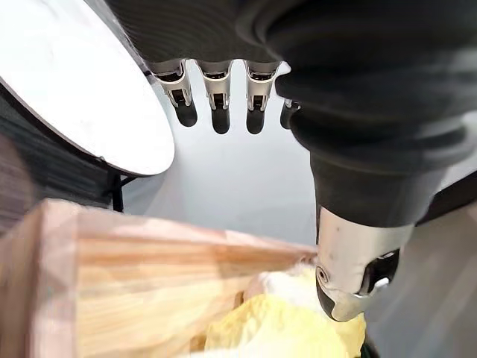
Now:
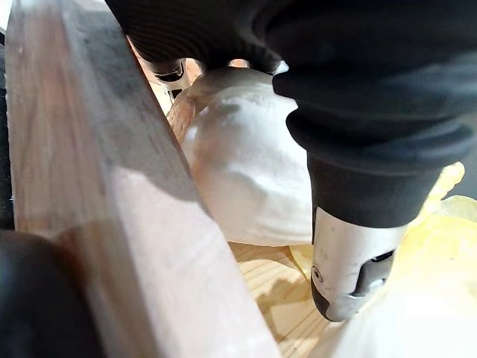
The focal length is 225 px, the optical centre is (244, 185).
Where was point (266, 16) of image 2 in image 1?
on the gripper
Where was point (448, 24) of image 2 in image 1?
on the gripper
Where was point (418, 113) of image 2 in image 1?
on the gripper
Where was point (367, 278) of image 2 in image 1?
on the gripper
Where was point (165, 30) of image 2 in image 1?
on the gripper
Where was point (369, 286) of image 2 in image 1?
on the gripper
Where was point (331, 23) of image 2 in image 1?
on the gripper
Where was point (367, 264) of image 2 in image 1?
on the gripper
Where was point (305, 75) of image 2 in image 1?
on the gripper
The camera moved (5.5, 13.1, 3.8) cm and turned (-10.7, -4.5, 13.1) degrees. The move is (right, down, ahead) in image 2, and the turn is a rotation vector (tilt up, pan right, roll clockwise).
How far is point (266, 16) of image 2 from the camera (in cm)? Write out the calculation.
Same point in image 1: it moves with the camera, so can't triangulate
Estimated depth: about 5.5 cm
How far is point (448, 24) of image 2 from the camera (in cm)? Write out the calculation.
Same point in image 1: it moves with the camera, so can't triangulate
Estimated depth: about 3.5 cm
